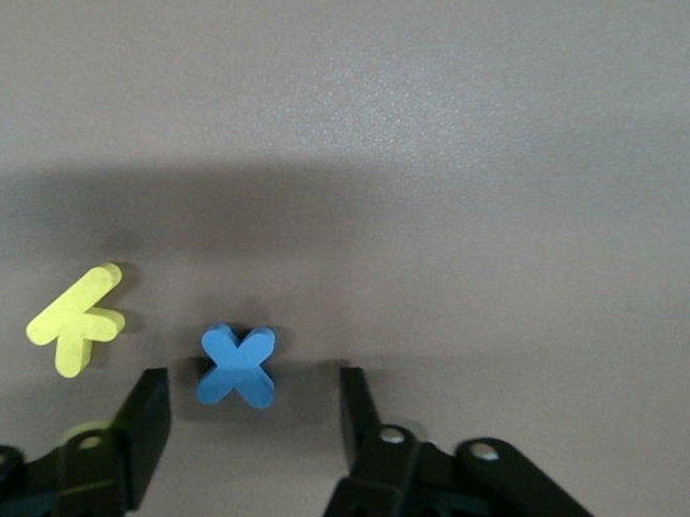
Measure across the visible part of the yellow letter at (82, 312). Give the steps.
True size ≈ 2.0 cm
Endpoints: (64, 292), (108, 341)
Apparent size = sqrt((108 - 64)^2 + (341 - 292)^2) = 66 px
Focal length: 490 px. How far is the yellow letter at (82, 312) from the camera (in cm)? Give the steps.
Depth = focal length * true size / apparent size = 490 * 2.0 / 66 = 14.8 cm
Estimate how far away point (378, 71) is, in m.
0.151
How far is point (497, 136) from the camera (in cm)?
15.2
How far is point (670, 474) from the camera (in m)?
0.162
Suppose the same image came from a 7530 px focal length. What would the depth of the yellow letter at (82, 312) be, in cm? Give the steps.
Depth = focal length * true size / apparent size = 7530 * 2.0 / 66 = 228.2 cm
